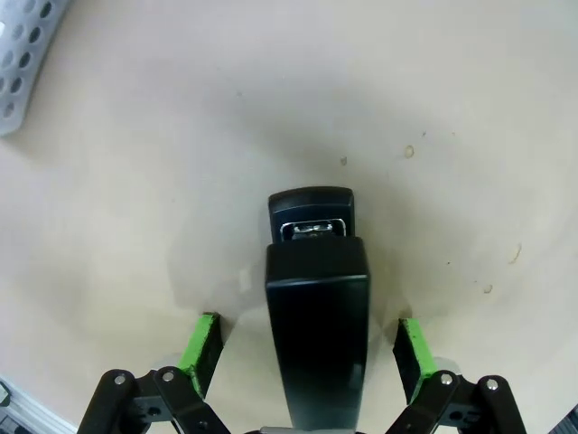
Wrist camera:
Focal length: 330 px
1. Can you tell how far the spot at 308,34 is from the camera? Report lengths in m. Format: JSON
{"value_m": 0.106}
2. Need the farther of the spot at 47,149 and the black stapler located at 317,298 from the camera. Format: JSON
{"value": "spot at 47,149"}
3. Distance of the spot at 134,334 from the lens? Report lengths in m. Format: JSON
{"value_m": 0.151}
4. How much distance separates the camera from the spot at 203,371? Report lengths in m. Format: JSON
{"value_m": 0.108}
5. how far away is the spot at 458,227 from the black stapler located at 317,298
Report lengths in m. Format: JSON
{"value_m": 0.083}
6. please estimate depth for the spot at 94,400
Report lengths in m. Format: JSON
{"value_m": 0.075}
